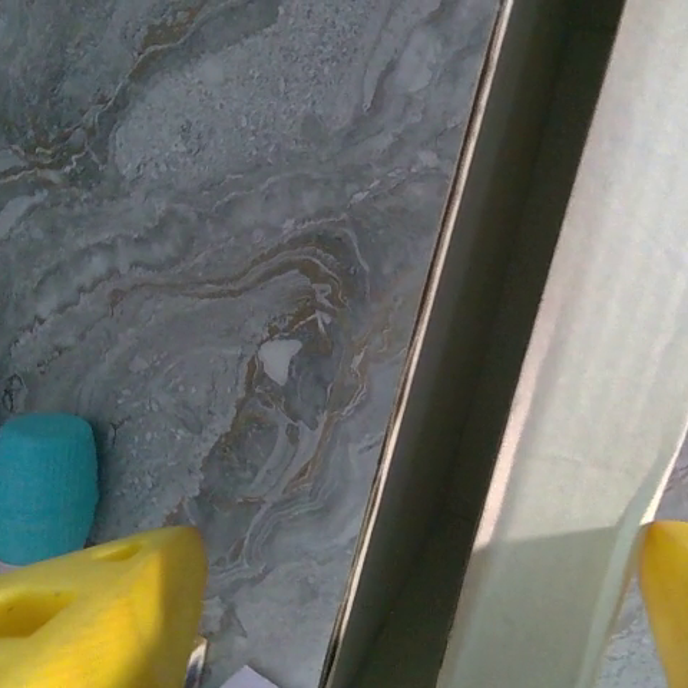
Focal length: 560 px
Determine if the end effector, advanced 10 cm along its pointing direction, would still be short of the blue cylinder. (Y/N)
Y
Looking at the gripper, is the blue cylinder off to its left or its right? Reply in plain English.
With the gripper as reference, the blue cylinder sits to the left.
